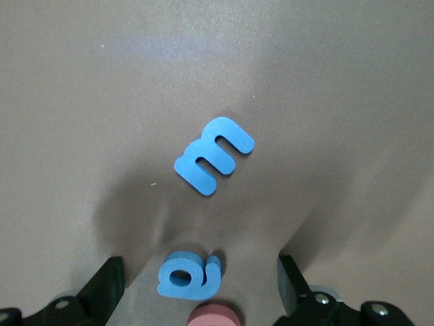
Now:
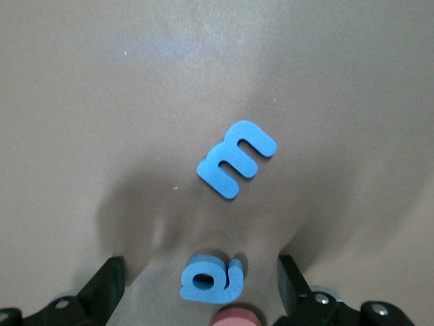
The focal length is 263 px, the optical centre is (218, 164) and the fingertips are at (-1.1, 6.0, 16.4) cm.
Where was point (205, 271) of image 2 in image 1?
[182, 268]
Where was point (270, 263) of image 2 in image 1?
[248, 260]
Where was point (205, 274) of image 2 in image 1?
[183, 270]
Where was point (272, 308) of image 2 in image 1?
[250, 304]
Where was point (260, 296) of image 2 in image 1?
[239, 293]
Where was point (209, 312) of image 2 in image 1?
[187, 308]
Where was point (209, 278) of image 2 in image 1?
[186, 274]
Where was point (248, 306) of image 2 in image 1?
[226, 303]
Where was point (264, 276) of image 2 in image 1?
[243, 273]
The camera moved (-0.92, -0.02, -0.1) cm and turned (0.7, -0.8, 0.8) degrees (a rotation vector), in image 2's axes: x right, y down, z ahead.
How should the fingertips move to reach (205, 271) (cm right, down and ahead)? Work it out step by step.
Same point in image 1: (182, 268)
Lens distortion: small
With the camera's turn undone = (182, 268) rotated by (-0.7, 0.8, -0.8) degrees = (187, 272)
Shift in x = 187 - 205 = -18 px
Pixels from centre = 187 - 218 = -31 px
Depth = (focal length · move right - pixels from centre · move ahead) / shift = (263 · (-0.92) - (-31) · (-0.1)) / (-18) = (-241.96 - 3.1) / (-18) = -245.06 / (-18) = 13.6 cm
Right of the camera = (x - centre x) · depth / focal length = (205 - 218) · 13.6 / 263 = -0.7 cm
Down from the camera = (y - centre y) · depth / focal length = (271 - 164) · 13.6 / 263 = 5.5 cm
From the fingertips = (right, down, depth) - fingertips = (-0.7, 5.5, 13.6) - (-1.1, 6.0, 16.4) = (0.4, -0.5, -2.8) cm
If I closed now, would that point be between the fingertips? maybe
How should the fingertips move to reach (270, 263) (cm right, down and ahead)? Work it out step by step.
Same point in image 1: (248, 260)
Lens distortion: small
With the camera's turn undone = (248, 260) rotated by (-0.7, 0.8, -0.8) degrees = (253, 263)
Shift in x = 253 - 270 = -17 px
Pixels from centre = 253 - 218 = 35 px
Depth = (focal length · move right - pixels from centre · move ahead) / shift = (263 · (-0.92) - 35 · (-0.1)) / (-17) = (-241.96 - (-3.5)) / (-17) = -238.46 / (-17) = 14.0 cm
Right of the camera = (x - centre x) · depth / focal length = (270 - 218) · 14.0 / 263 = 2.8 cm
Down from the camera = (y - centre y) · depth / focal length = (263 - 164) · 14.0 / 263 = 5.3 cm
From the fingertips = (right, down, depth) - fingertips = (2.8, 5.3, 14.0) - (-1.1, 6.0, 16.4) = (3.9, -0.7, -2.4) cm
If I closed now, would that point be between the fingertips? maybe
